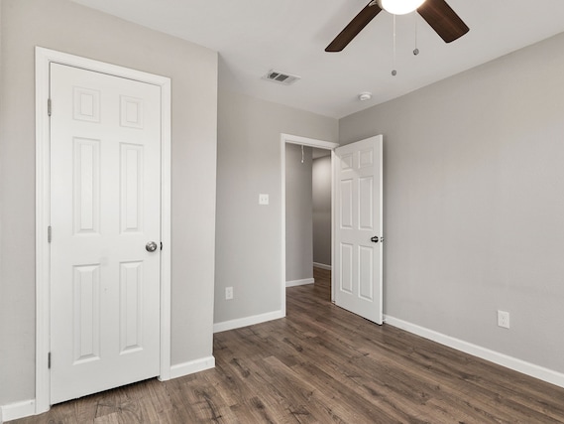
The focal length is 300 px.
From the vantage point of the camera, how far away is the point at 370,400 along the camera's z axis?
1979mm

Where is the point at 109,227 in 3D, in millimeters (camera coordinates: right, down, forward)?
(-1140, 105, 2063)

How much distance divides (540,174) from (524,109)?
0.52 metres

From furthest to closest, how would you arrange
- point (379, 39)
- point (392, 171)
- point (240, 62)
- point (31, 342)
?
point (392, 171)
point (240, 62)
point (379, 39)
point (31, 342)

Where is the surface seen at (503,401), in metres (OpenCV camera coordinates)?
(1.44, 1.23, 1.93)

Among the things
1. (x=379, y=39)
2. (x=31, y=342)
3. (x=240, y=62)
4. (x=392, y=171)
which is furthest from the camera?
(x=392, y=171)

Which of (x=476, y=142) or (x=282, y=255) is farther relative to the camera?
(x=282, y=255)

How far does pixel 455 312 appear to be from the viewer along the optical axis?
274 cm

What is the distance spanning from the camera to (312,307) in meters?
3.96

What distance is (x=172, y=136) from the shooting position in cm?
226

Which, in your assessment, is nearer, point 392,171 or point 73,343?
point 73,343

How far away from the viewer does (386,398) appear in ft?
6.56

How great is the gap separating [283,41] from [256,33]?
0.72ft

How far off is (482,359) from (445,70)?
8.31 ft

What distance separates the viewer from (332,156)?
414 centimetres

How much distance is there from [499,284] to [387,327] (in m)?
1.25

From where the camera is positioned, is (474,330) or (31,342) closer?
(31,342)

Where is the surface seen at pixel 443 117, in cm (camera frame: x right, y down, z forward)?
(156, -91, 287)

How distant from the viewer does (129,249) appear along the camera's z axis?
6.97 feet

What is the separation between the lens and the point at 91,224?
2013 mm

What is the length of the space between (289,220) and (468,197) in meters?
2.91

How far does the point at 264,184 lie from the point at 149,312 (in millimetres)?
1836

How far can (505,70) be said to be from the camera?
7.88 feet
